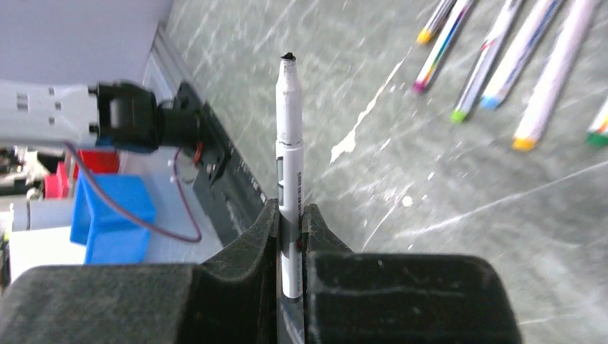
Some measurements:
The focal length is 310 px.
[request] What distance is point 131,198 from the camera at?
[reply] 63.4 cm
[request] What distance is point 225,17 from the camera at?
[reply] 45.9 cm
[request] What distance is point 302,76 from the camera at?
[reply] 34.3 cm
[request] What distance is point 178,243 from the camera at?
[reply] 55.8 cm
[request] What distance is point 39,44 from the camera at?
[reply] 55.7 cm
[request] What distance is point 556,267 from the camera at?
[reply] 18.8 cm
